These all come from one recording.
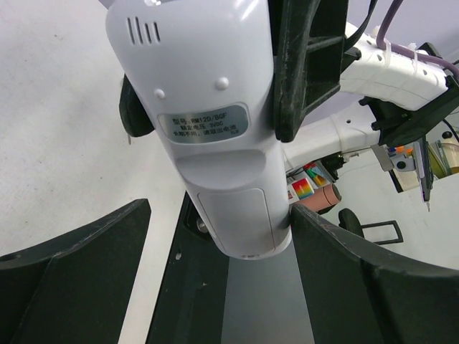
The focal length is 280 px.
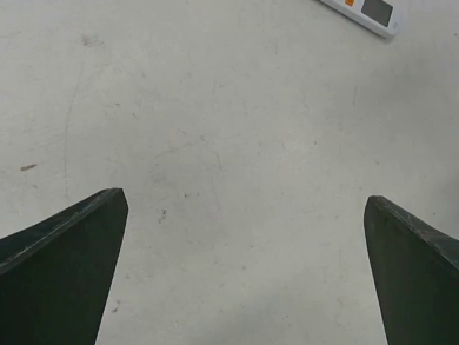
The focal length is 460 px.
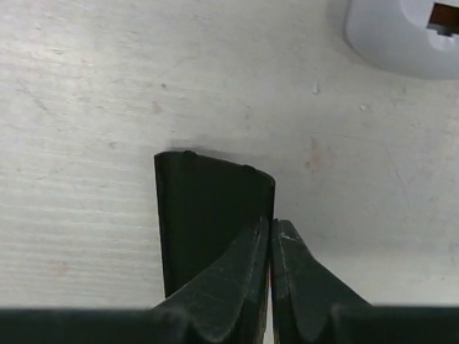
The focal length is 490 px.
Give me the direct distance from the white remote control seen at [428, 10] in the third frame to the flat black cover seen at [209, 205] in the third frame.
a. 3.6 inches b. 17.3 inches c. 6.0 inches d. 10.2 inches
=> a
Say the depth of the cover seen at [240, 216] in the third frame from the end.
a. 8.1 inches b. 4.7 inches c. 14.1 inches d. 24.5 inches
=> b
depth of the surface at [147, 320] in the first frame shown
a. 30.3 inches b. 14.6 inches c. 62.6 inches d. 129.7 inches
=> b
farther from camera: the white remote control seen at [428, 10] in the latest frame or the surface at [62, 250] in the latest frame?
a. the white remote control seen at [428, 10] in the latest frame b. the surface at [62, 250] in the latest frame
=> b
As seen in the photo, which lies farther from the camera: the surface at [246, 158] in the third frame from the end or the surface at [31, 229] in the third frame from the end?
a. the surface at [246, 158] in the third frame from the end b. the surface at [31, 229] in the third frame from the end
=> b
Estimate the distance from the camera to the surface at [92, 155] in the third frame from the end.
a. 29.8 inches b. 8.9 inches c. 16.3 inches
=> c
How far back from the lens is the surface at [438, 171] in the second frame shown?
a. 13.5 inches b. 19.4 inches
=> b
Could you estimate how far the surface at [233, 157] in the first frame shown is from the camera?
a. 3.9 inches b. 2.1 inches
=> a
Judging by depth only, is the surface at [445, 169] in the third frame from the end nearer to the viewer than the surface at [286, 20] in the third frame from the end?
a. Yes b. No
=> b
